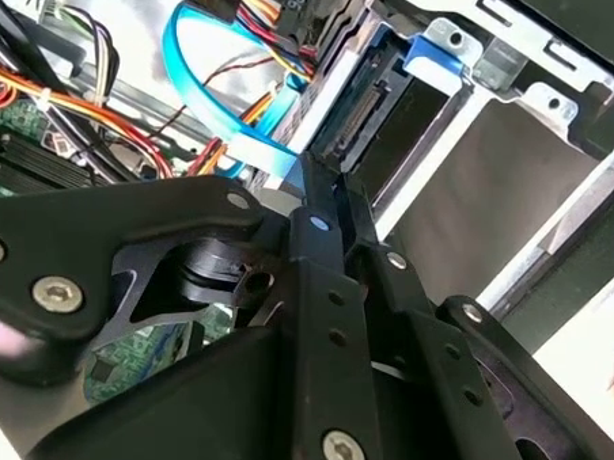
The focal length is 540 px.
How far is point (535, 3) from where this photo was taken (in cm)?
13.0

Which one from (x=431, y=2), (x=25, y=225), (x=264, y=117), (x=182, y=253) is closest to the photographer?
(x=25, y=225)

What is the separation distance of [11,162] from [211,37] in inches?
5.54

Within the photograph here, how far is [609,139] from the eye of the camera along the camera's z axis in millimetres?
152

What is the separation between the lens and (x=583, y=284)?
0.557ft

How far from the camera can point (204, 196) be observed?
109 millimetres

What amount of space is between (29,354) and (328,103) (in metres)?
0.126

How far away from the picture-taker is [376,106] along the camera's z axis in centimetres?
16.4

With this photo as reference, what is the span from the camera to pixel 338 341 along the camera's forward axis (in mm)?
87

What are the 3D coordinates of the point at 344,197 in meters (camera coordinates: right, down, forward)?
(0.010, -0.009, 0.148)

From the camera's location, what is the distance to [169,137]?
322 mm

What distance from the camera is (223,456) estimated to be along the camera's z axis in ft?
0.215

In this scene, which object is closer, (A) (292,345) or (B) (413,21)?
(A) (292,345)

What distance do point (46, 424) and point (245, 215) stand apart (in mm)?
58

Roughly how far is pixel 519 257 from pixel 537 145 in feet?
0.226

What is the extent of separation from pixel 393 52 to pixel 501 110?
133 millimetres

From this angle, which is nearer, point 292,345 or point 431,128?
point 292,345

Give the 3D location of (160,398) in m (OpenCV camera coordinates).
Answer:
(-0.019, 0.022, 0.069)

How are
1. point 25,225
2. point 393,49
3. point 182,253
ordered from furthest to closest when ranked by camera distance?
point 393,49
point 182,253
point 25,225

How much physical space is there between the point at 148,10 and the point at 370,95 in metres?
0.183

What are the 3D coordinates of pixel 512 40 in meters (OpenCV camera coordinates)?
(0.053, -0.049, 0.139)

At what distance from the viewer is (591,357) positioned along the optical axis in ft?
1.358

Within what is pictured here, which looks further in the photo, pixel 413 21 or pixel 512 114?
pixel 512 114
